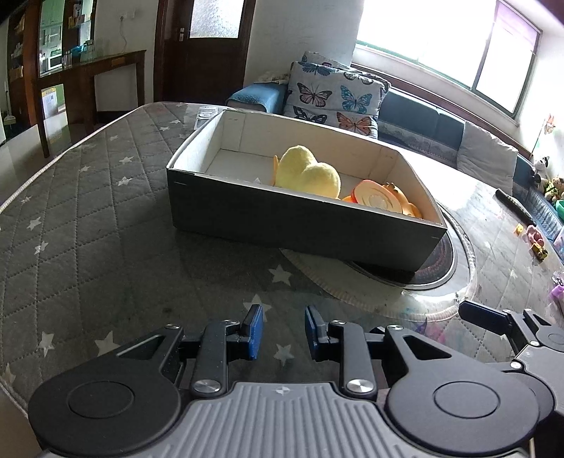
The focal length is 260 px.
Tell me the distance from the viewpoint to the orange round toy @ (377, 197).
The estimated depth of the orange round toy @ (377, 197) from the camera is 10.1 in.

the spot at pixel (373, 94) or the grey star-patterned quilted cover @ (87, 211) nearer to camera
Depth-wise, of the spot at pixel (373, 94) and the grey star-patterned quilted cover @ (87, 211), the nearer is the grey star-patterned quilted cover @ (87, 211).

How far away does the yellow plush toy @ (306, 172) sit from the point where this was shot?
In this image, the depth of the yellow plush toy @ (306, 172) is roughly 10.0 in.

what is distance of the grey cardboard box @ (289, 215) to the camera
From the lens, the grey cardboard box @ (289, 215) is about 9.0 in away.

Can you tell me whether the spot at pixel (175, 298) or the spot at pixel (404, 74) is closer to the camera?
Of the spot at pixel (175, 298) and the spot at pixel (404, 74), the one in front from the camera's view is the spot at pixel (175, 298).

